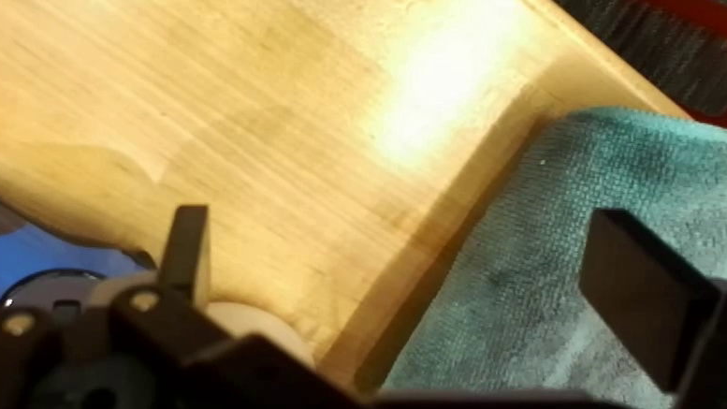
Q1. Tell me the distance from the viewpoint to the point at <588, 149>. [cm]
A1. Around 26 cm.

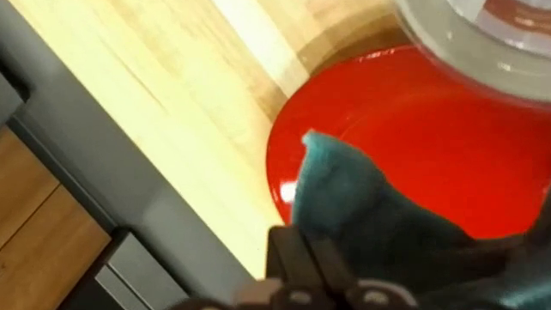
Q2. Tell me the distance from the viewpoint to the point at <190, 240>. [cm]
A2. Around 264 cm.

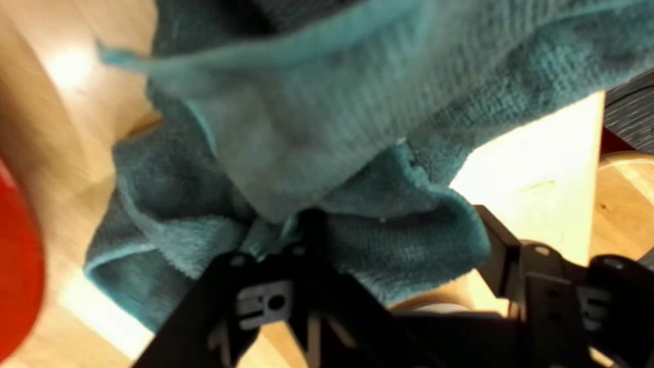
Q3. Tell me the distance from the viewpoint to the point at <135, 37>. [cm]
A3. Around 13 cm.

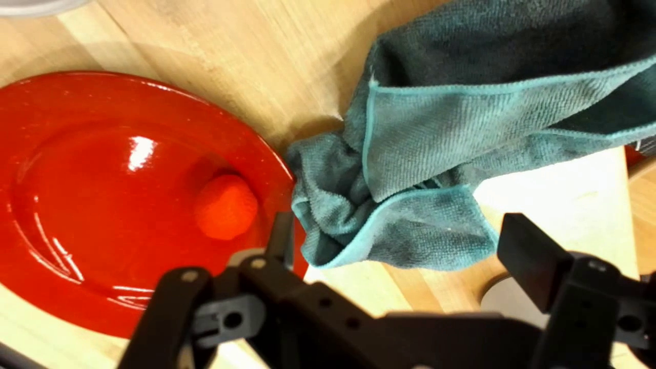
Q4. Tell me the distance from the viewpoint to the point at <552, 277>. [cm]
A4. Around 12 cm.

